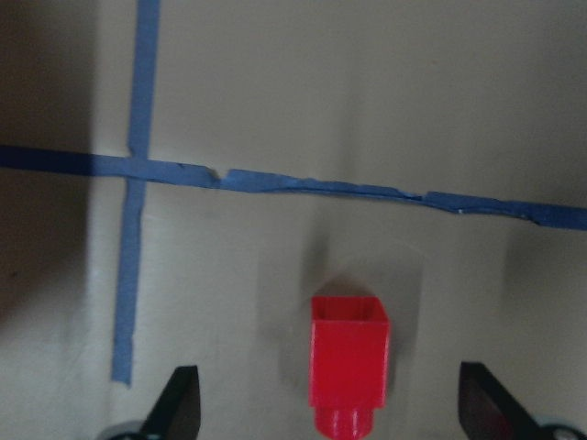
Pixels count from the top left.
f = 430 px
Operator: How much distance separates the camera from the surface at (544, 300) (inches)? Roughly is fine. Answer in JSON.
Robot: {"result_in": 8}
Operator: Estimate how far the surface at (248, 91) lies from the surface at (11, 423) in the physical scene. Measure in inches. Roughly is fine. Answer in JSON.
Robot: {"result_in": 8}
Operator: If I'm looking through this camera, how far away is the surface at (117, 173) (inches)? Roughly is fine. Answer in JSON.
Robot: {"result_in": 8}
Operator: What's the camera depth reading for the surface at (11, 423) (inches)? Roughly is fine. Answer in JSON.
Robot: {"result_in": 8}
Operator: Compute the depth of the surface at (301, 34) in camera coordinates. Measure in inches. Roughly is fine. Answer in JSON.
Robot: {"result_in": 7}
